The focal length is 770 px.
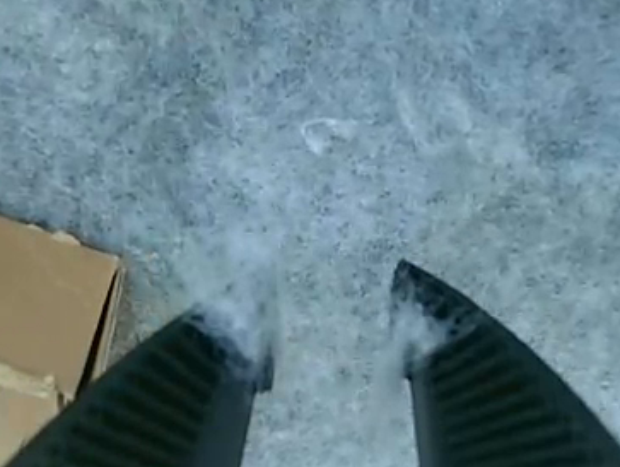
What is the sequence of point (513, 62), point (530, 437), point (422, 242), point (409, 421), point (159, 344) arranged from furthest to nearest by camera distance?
point (409, 421), point (422, 242), point (513, 62), point (159, 344), point (530, 437)

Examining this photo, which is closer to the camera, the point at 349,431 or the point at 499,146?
the point at 499,146

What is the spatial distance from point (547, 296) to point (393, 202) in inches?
1.70

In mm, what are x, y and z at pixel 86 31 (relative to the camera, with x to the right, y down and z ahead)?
(-39, -35, 133)

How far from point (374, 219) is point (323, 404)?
5.5 cm

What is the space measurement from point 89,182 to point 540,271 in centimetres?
9.6

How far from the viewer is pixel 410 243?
16.1 centimetres

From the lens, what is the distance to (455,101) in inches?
5.59

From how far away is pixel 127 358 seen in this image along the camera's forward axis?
0.360ft

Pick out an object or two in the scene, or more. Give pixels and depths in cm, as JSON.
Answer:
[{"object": "carpet", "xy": [450, 77], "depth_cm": 13.9}]

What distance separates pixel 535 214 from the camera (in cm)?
15.7

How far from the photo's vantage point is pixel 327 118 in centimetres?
14.4

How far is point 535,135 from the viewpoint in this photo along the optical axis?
0.147 metres

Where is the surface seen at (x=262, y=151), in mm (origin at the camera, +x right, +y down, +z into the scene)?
(-9, -16, 148)

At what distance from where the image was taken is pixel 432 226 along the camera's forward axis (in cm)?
15.9

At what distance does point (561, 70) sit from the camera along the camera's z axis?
0.455 ft

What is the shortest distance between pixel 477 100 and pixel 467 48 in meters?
0.011

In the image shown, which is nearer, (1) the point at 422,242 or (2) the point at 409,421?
(1) the point at 422,242
